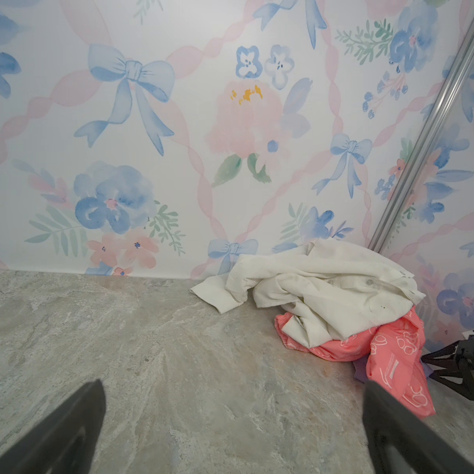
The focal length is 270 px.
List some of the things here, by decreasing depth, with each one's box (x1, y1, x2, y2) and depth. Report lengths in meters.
- white cloth: [191, 239, 425, 348], 0.553 m
- purple cloth: [352, 355, 434, 383], 0.504 m
- red patterned cloth: [275, 308, 435, 418], 0.472 m

